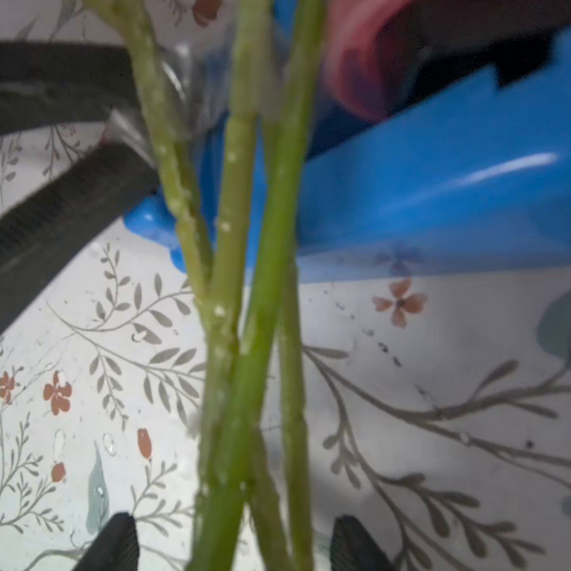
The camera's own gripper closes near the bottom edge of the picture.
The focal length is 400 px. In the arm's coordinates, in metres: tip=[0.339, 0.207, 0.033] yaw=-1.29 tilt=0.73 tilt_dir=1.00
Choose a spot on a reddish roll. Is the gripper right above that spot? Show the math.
Reddish roll: pixel (381, 40)
Where the gripper would land: (275, 510)
Error right in the picture ≈ 0.039 m
Error up in the picture ≈ 0.082 m
Picture right, in the arm's axes = (cos(yaw), sin(yaw)) = (cos(-1.29), sin(-1.29)) = (0.277, -0.961)
Picture up, in the arm's axes = (-sin(yaw), cos(yaw)) = (0.961, 0.277)
Move = error right * picture right + error up * picture up = 0.039 * (0.277, -0.961) + 0.082 * (0.961, 0.277) = (0.090, -0.015) m
Goal = tip + move = (0.339, 0.207) + (0.090, -0.015) = (0.429, 0.192) m
Length of the move = sqrt(0.090^2 + (-0.015)^2) = 0.091 m
Lined up (within 0.02 m)? 0.091 >= 0.02, so no
